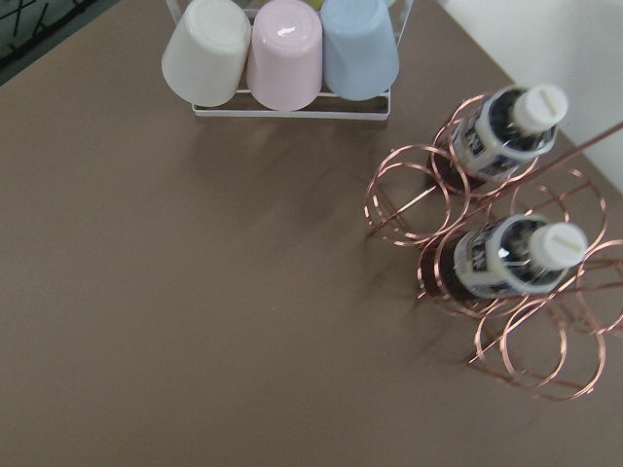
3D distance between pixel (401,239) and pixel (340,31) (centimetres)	24.5
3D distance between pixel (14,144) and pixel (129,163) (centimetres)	14.0
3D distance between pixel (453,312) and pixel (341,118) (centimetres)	26.8
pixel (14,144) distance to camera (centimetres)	53.6
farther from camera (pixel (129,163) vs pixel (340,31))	pixel (129,163)
